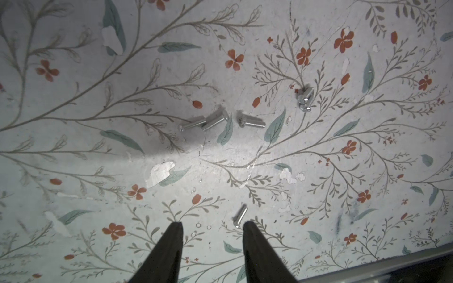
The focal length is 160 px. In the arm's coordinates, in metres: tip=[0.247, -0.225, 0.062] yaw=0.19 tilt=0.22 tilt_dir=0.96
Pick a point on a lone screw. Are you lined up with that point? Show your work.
Lone screw: at (240, 217)
Spot straight below the gripper: (206, 178)
Gap right in the picture ~ 0.033 m
Gap up in the picture ~ -0.044 m
Picture right, in the arm's axes = (cos(yaw), sin(yaw)) = (cos(0.19), sin(0.19)) = (0.982, 0.189)
Picture up, in the arm's axes = (-sin(yaw), cos(yaw)) = (-0.189, 0.982)
Move = gap right * picture right + gap up * picture up = 0.033 * (0.982, 0.189) + (-0.044) * (-0.189, 0.982) = (0.041, -0.037) m
Goal = tip + move = (0.247, -0.225) + (0.041, -0.037) = (0.288, -0.262) m
Length of the move = sqrt(0.041**2 + (-0.037)**2) = 0.055 m
Lined up (within 0.02 m)? 0.055 >= 0.02, so no
